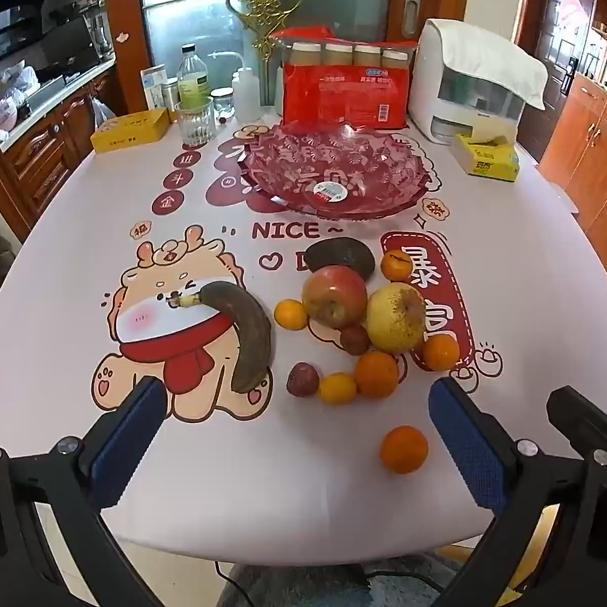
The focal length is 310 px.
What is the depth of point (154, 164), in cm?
53.5
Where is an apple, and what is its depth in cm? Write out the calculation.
Pixel: (334, 293)
Endpoints: (304, 307), (365, 286)
Apparent size = √((365 − 304)² + (307 − 286)²) = 65 px
True size ≈ 6.3 cm
Distance from the camera = focal length × true size / apparent size = 310 × 6.3 / 65 = 30.0 cm
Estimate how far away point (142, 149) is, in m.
0.58
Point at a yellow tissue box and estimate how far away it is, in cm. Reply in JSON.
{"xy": [136, 128], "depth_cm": 56.3}
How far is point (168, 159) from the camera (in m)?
0.54
